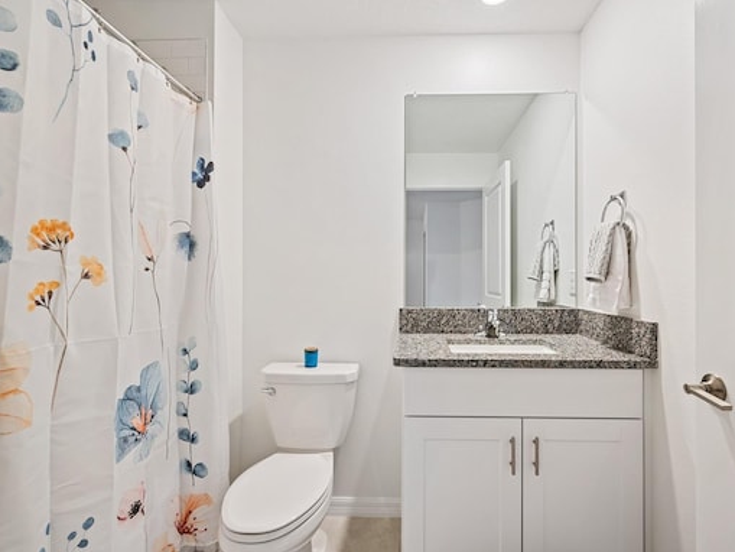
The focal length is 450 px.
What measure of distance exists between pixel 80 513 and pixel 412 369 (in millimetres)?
1008

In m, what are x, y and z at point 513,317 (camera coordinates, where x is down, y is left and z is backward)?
(0.20, -0.70, -2.08)

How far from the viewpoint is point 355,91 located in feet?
7.20

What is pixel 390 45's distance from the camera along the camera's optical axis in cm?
217

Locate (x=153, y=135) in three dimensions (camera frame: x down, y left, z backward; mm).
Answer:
(-468, 705, -1566)

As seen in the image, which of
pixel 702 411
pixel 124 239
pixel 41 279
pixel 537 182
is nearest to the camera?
pixel 702 411

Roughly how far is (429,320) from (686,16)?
1.45 meters

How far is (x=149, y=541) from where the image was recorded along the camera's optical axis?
154 centimetres

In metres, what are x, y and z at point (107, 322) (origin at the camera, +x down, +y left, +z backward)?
(0.13, 0.73, -1.33)

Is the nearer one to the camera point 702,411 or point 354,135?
point 702,411

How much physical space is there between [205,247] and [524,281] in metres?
1.42

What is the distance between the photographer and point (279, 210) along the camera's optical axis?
2237mm

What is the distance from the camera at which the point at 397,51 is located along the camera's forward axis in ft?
7.12

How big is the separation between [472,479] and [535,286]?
980 millimetres

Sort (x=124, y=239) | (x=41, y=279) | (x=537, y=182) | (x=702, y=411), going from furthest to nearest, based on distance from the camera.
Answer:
1. (x=537, y=182)
2. (x=124, y=239)
3. (x=41, y=279)
4. (x=702, y=411)

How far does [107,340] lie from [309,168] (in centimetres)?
122

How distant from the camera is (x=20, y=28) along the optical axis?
108 cm

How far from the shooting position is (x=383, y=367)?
216 cm

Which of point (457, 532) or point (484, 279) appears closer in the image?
point (457, 532)

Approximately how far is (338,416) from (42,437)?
1.10 metres

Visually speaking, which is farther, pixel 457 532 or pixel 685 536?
pixel 457 532

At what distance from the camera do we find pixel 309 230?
87.3 inches

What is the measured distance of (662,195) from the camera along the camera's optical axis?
1.36 meters
